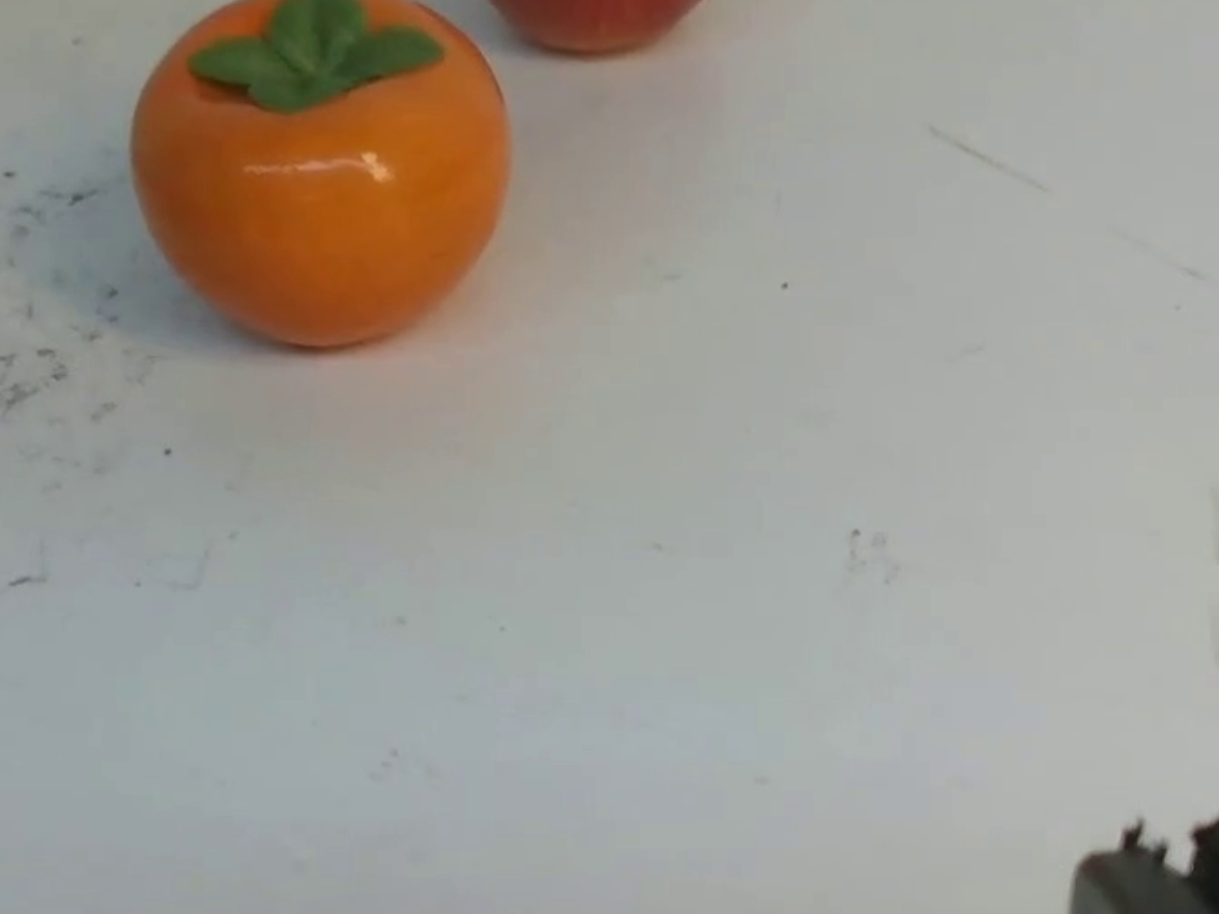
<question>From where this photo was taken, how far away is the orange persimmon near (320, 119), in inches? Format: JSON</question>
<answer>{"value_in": 13.0}</answer>
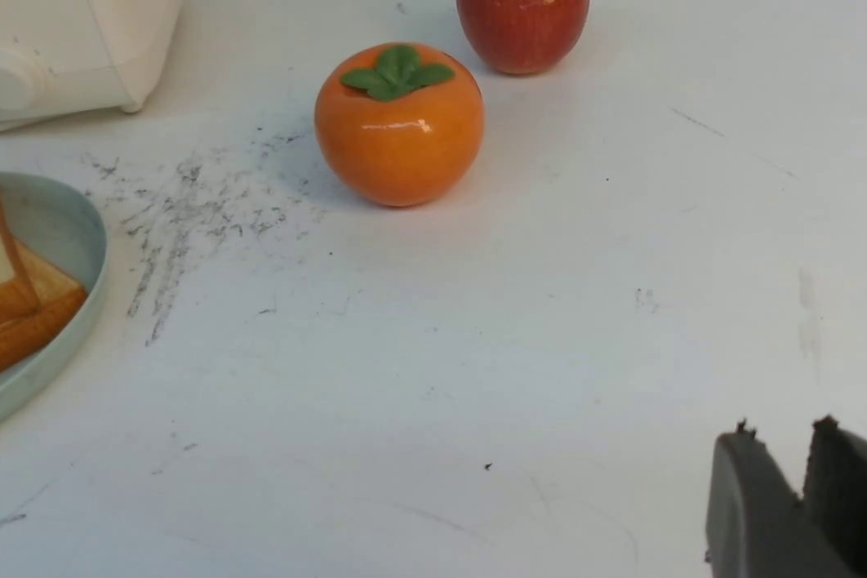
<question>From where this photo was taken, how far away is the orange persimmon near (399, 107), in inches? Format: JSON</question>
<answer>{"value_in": 13.0}</answer>
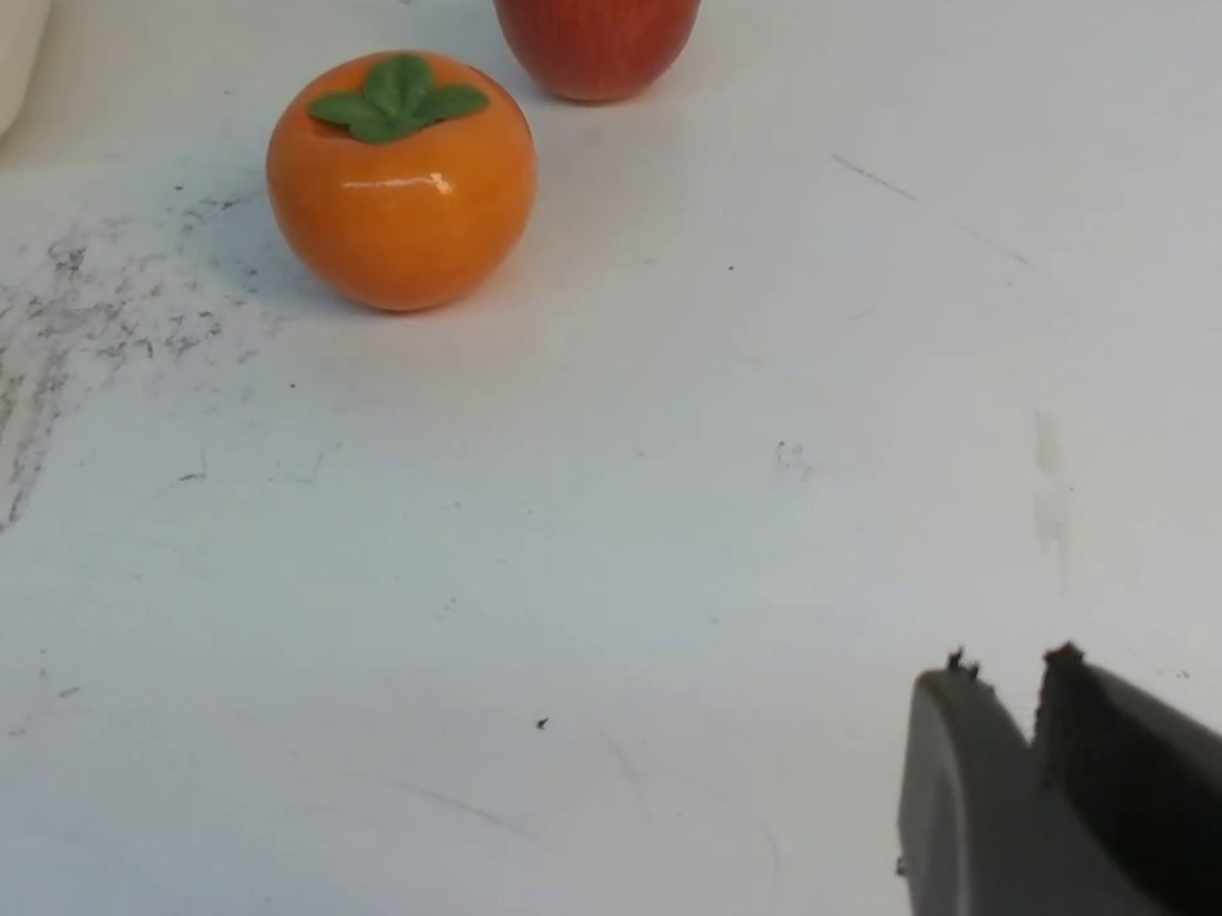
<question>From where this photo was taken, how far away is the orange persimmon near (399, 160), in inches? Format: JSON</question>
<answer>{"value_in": 13.0}</answer>
